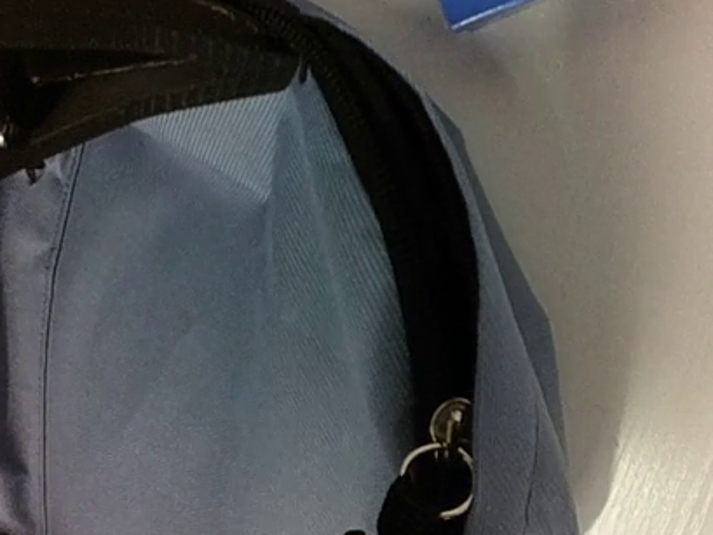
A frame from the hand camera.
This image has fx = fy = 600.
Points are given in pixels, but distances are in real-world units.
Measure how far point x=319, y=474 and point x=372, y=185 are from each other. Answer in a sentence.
That's roughly 10.4 cm.
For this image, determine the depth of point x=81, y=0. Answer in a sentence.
That's 8.4 cm.
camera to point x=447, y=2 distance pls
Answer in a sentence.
Its depth is about 13.8 cm.
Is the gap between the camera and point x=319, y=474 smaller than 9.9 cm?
no
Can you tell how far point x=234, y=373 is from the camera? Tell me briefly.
Depth: 18.8 cm.
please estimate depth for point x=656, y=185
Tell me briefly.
Maybe 13.5 cm.
